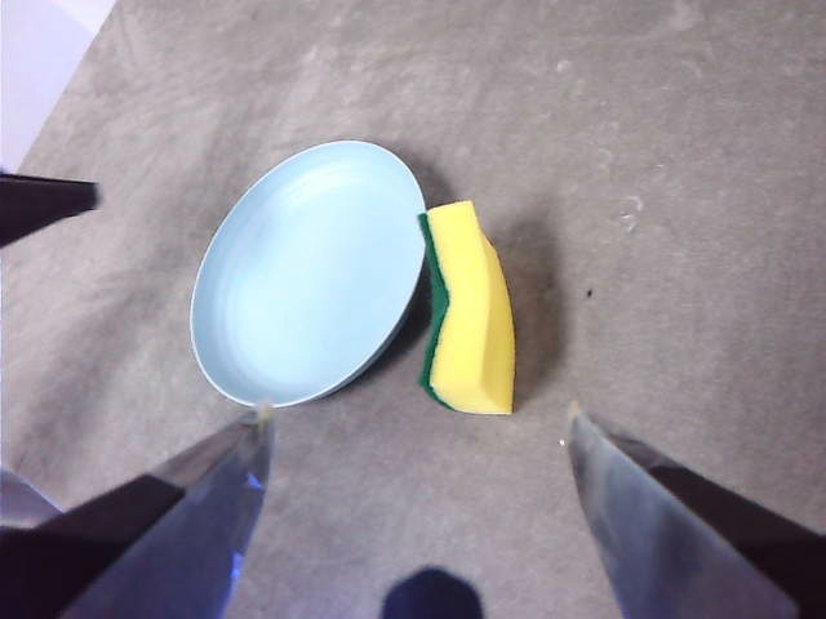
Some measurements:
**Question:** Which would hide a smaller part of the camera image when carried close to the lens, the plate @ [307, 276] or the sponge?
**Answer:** The sponge.

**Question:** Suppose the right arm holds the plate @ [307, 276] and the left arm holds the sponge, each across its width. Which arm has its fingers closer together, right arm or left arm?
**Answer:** Left arm.

